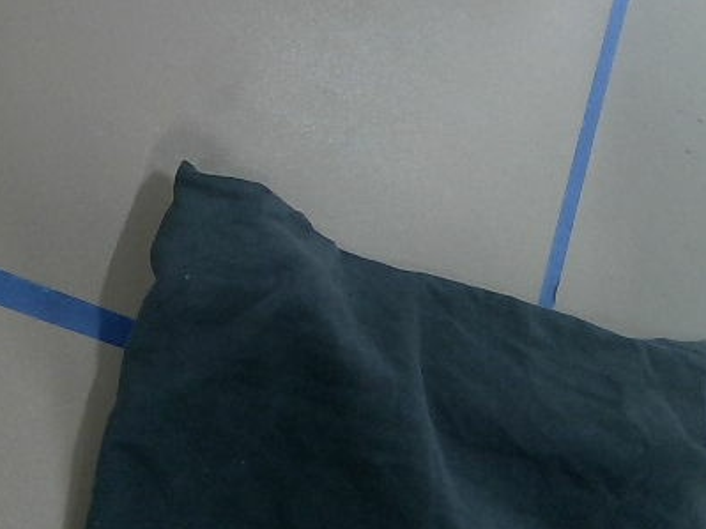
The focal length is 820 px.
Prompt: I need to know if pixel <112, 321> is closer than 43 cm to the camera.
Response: Yep.

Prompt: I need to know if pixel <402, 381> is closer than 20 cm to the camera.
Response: Nope.

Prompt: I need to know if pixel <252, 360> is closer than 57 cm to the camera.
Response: Yep.

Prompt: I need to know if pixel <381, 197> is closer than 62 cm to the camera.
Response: Yep.

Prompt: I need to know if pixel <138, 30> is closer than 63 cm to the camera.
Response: Yep.

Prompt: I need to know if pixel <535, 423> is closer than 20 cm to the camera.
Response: Nope.

